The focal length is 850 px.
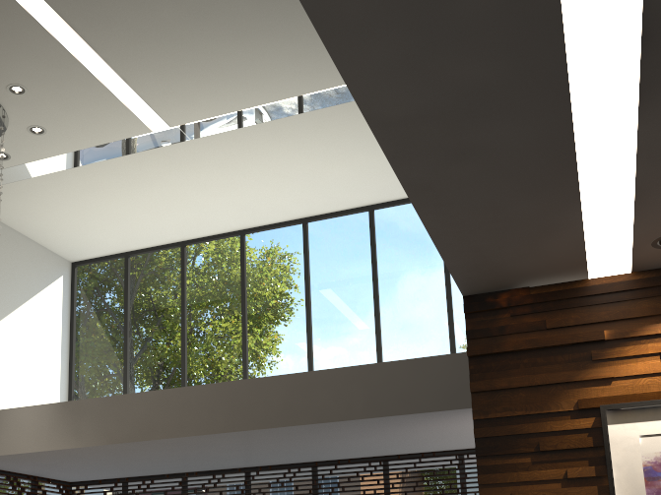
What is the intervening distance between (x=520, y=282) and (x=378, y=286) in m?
6.08

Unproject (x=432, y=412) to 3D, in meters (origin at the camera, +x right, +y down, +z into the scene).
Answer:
(0.89, 1.43, 7.32)

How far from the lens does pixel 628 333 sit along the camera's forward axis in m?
4.15

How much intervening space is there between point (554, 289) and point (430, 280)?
5.86m

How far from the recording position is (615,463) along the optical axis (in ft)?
12.9

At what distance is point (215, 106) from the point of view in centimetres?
858

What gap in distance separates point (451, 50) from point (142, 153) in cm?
719

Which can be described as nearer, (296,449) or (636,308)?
(636,308)

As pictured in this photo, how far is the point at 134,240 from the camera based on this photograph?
11.4m

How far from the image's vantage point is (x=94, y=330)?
11.5 meters

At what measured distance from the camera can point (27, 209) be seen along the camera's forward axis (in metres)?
10.4

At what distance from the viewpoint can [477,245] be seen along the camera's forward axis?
3859 millimetres

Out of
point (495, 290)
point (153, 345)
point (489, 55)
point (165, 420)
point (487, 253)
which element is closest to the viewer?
point (489, 55)

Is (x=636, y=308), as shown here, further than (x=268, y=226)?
No

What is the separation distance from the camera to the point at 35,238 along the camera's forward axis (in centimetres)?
1117

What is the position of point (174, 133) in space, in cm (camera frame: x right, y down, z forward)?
(-160, -115, 898)

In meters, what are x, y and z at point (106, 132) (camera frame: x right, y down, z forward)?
(-2.28, -1.16, 8.88)

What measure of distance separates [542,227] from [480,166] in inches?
26.6

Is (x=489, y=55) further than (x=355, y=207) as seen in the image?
No

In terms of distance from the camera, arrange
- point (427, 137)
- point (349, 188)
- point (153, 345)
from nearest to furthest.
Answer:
point (427, 137) < point (349, 188) < point (153, 345)

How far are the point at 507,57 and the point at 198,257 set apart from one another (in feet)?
29.8

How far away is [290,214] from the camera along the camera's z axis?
10911 millimetres

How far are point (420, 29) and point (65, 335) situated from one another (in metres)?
9.99
